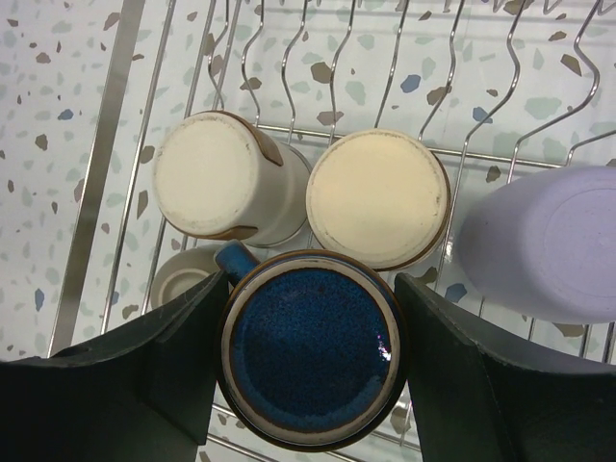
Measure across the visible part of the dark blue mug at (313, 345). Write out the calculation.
True size ≈ 5.7 cm
Opposite edges: (216, 347), (407, 345)
Size in pixels = sqrt((407 - 216)^2 + (347 - 345)^2) = 191 px
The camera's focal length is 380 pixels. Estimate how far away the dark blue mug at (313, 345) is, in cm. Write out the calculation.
Depth = focal length * true size / size in pixels = 380 * 5.7 / 191 = 11.3 cm
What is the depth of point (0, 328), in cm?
37.9
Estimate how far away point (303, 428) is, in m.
0.11
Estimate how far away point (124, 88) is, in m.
0.23
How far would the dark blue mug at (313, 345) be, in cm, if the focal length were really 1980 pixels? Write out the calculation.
Depth = focal length * true size / size in pixels = 1980 * 5.7 / 191 = 59.1 cm
